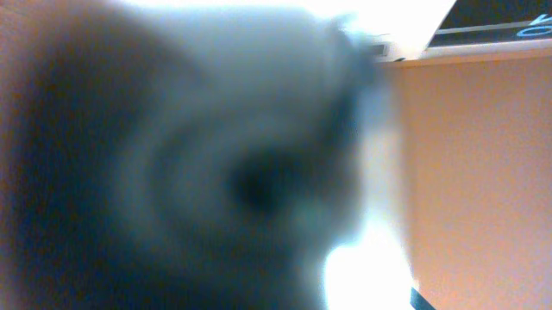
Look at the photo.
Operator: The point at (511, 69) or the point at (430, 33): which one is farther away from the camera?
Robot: the point at (511, 69)
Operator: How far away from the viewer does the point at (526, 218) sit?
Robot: 0.793m
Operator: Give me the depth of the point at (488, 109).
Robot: 0.860m
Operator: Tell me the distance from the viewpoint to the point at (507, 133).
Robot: 0.838m
